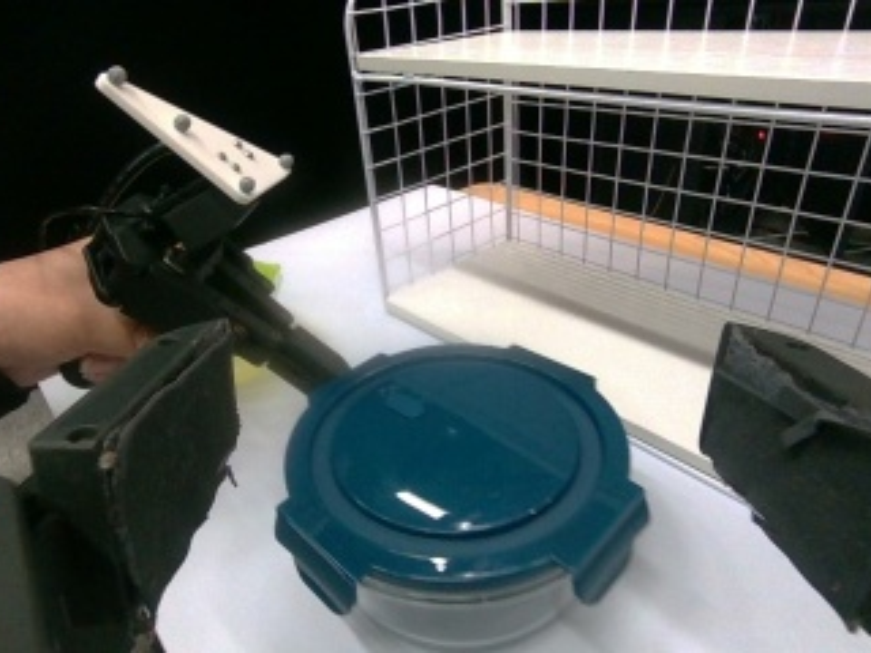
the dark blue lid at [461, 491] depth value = 23.1 centimeters
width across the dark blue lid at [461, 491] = 13.7 centimeters
